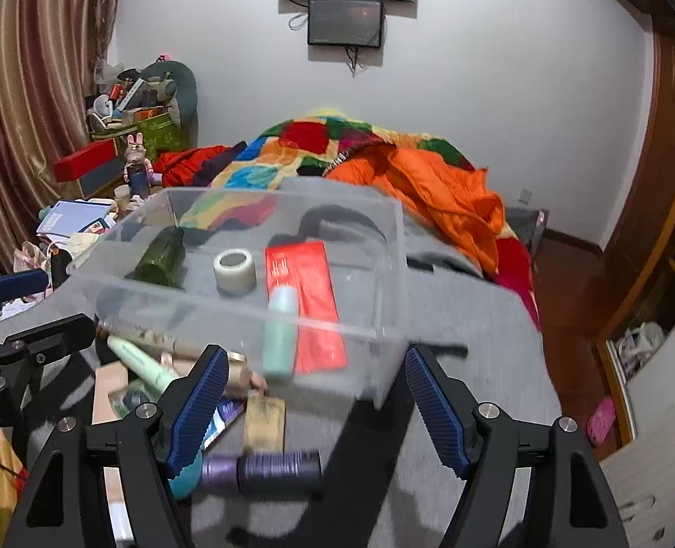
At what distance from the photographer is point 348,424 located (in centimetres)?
17.6

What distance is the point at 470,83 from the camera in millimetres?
1306

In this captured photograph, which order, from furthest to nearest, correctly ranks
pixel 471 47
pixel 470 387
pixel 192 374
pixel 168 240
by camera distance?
pixel 471 47
pixel 168 240
pixel 470 387
pixel 192 374

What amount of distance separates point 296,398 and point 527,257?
27.17 inches

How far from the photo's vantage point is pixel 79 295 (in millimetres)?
235

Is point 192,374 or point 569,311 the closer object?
point 192,374

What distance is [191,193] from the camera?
0.287 m

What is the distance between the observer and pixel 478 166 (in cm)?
161.6

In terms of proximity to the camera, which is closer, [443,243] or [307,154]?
[443,243]

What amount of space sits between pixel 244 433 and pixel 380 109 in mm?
1747

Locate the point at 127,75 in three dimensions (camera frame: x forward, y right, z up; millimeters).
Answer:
(1296, -1382, 1366)

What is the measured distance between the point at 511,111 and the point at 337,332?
185.6 cm

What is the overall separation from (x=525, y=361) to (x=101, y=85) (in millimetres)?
2481

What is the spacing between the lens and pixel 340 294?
27.3cm

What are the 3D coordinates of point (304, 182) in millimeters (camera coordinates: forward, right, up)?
(468, -52, 149)

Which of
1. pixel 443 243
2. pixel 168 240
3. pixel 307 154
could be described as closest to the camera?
pixel 168 240

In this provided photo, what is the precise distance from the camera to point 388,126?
5.181 ft

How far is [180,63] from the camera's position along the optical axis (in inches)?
53.52

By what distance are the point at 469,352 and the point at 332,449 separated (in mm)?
131

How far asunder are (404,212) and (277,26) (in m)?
1.581

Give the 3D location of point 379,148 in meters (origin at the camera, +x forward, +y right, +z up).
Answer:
(0.555, 0.087, 0.250)

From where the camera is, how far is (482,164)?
1.602 meters
